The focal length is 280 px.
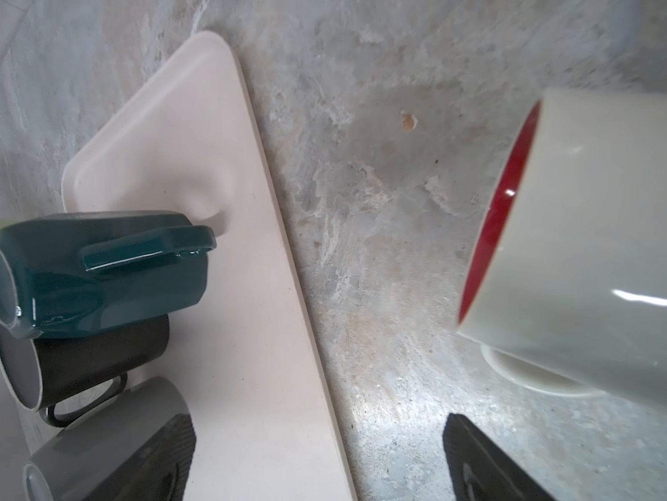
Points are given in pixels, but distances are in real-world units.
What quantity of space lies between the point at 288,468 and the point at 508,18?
0.309m

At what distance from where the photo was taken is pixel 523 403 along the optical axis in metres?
0.155

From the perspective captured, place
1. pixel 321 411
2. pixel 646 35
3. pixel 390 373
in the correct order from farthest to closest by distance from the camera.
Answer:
pixel 321 411 > pixel 390 373 > pixel 646 35

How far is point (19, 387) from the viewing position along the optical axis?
203 mm

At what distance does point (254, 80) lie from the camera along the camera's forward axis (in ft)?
0.688

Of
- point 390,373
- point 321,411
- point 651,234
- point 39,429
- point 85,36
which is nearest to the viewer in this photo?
point 651,234

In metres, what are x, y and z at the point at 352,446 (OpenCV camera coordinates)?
(0.014, 0.134, 0.200)

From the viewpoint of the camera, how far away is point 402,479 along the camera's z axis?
7.36 inches

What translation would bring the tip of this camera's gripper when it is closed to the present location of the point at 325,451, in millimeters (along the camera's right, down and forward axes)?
(-2, 89, 116)

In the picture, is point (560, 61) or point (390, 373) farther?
point (390, 373)

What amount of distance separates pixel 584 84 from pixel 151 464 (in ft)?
0.699

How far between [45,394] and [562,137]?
1.026ft

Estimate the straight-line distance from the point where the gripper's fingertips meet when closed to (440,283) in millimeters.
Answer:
108

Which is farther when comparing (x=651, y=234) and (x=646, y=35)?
(x=646, y=35)

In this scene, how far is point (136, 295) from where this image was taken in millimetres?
184

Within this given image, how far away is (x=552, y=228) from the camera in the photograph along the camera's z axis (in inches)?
2.96

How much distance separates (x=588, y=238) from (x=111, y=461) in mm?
300

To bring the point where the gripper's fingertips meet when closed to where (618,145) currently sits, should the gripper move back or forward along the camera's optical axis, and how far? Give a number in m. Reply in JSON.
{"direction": "back", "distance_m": 0.019}

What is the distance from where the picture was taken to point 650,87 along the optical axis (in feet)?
0.426

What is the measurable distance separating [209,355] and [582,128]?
0.906 feet

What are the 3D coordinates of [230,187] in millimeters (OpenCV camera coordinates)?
(-84, -46, 224)

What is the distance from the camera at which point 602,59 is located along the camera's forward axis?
0.443ft

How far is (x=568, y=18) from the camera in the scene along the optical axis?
13.9cm

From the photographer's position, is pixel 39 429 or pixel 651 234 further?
pixel 39 429

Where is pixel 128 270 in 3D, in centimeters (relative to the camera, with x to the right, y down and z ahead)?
(-13.6, 1.2, 17.8)

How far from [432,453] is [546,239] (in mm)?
160

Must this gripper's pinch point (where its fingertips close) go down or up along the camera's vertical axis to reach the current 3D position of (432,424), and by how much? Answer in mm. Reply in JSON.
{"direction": "down", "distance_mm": 47}
